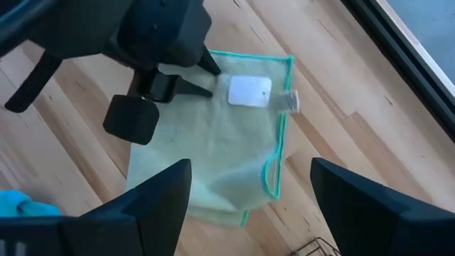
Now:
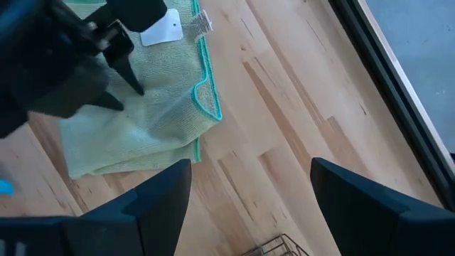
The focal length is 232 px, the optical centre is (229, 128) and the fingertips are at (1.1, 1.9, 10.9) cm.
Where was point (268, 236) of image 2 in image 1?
[303, 241]
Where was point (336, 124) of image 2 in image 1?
[361, 119]
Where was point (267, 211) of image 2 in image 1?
[299, 215]
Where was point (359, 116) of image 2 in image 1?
[385, 108]
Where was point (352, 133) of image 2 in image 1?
[380, 126]
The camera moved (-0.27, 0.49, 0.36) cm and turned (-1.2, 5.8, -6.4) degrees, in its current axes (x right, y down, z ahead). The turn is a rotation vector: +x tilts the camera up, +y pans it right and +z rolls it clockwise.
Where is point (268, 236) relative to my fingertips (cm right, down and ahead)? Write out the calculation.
In image 1: (303, 241)
Lens distortion: small
With the camera's turn undone = (303, 241) rotated by (1.2, -5.8, 6.4) degrees = (265, 238)
Disparity in x = 265 - 268 = -3 px, too small to triangulate
Estimated depth ~ 29.7 cm
Right of the camera = (x - centre x) * depth / focal length = (268 - 229) * 29.7 / 232 = 5.0 cm
Down from the camera = (y - centre y) * depth / focal length = (236 - 128) * 29.7 / 232 = 13.8 cm
From the fingertips = (right, down, depth) - fingertips = (5.0, 13.8, 29.7) - (1.1, 1.9, 10.9) = (3.9, 11.9, 18.8) cm
Between the fingers? no
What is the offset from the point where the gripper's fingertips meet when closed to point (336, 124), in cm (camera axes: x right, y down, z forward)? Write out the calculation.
In image 1: (361, 119)
Lens distortion: small
With the camera's turn undone = (361, 119) rotated by (1.2, -5.8, 6.4) degrees = (332, 127)
Disparity in x = 332 - 336 = -4 px, too small to triangulate
Estimated depth ~ 30.3 cm
Right of the camera = (x - centre x) * depth / focal length = (336 - 229) * 30.3 / 232 = 14.0 cm
Down from the camera = (y - centre y) * depth / focal length = (124 - 128) * 30.3 / 232 = -0.5 cm
From the fingertips = (right, down, depth) - fingertips = (14.0, -0.5, 30.3) - (1.1, 1.9, 10.9) = (12.9, -2.4, 19.4) cm
Between the fingers? no
